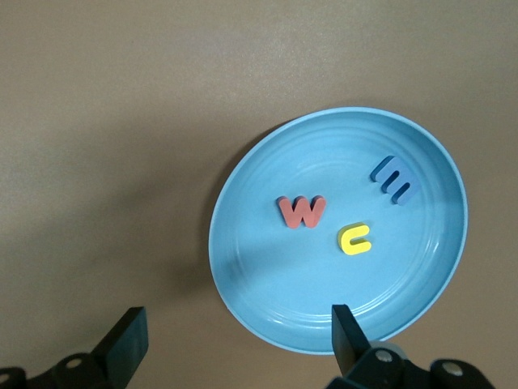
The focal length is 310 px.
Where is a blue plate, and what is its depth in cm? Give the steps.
Position in the image: (267, 320)
Opposite edges: (209, 262), (465, 196)
Size in the image = √((465 − 209)² + (262 − 196)²) = 264 px
Actual size ≈ 19.3 cm
Depth = focal length × actual size / size in the image = 310 × 19.3 / 264 = 22.7 cm
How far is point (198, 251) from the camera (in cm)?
24.5
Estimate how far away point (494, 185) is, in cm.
26.0
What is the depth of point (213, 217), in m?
0.21
